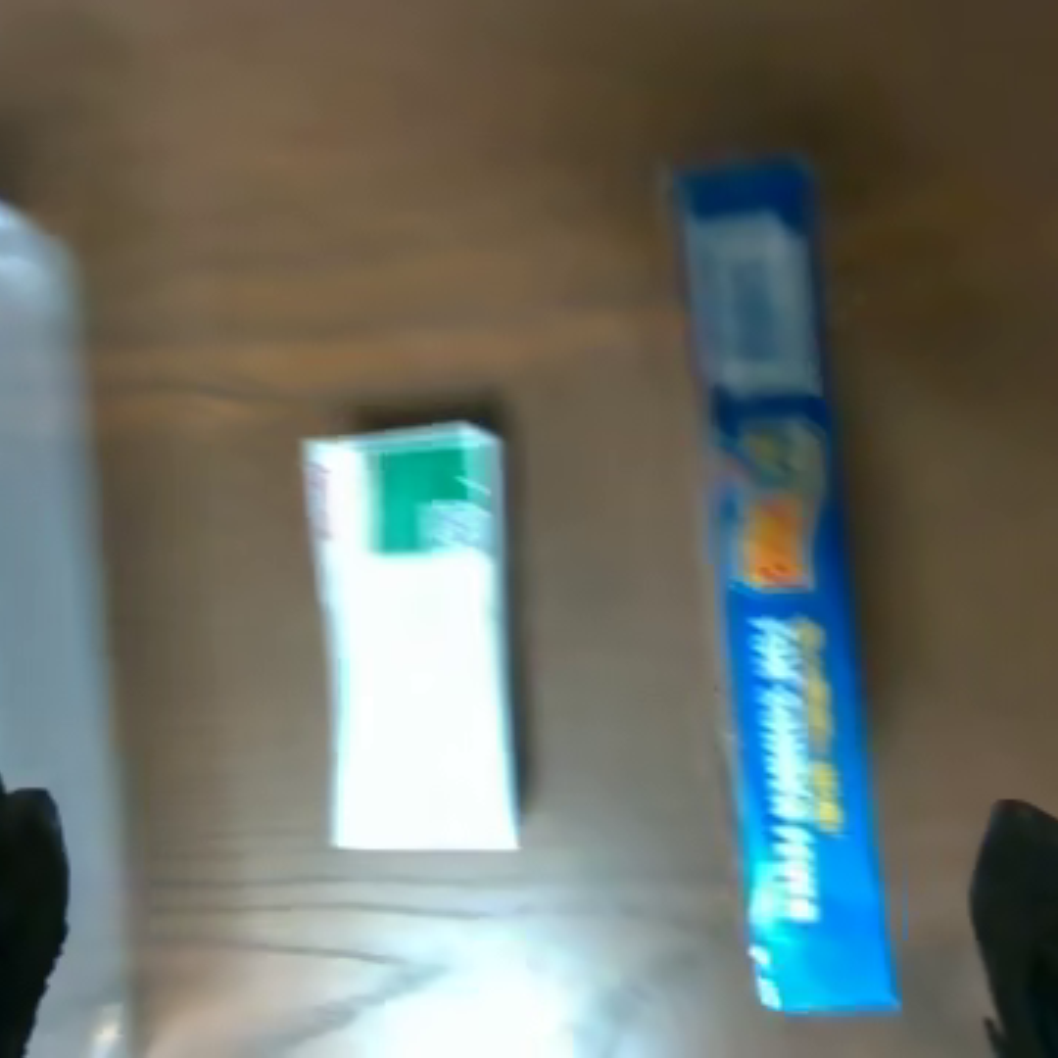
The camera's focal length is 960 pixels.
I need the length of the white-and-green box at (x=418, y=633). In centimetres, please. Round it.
about 12 cm
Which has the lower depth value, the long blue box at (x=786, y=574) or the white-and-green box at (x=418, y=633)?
the long blue box
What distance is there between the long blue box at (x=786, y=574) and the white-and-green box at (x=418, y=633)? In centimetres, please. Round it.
about 12 cm
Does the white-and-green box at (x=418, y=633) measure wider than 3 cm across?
yes
